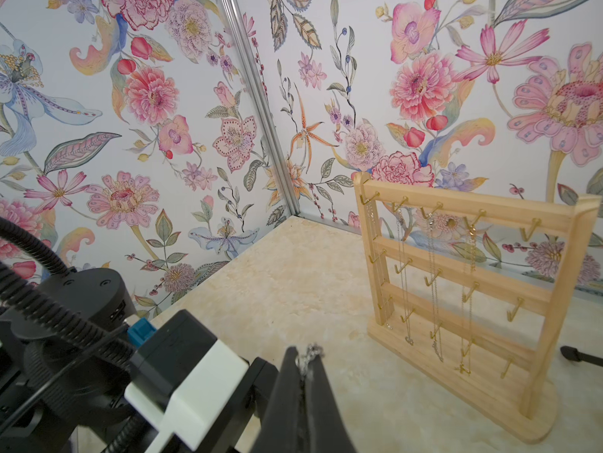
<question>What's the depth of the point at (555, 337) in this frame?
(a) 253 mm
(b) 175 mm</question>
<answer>a</answer>
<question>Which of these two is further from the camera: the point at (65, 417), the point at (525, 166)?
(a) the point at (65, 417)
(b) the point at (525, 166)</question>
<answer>b</answer>
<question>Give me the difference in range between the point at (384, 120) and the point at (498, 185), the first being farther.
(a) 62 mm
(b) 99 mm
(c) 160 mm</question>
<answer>b</answer>
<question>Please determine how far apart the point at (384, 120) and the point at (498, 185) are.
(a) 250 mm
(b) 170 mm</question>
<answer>a</answer>
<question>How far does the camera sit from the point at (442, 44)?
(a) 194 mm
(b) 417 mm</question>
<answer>b</answer>
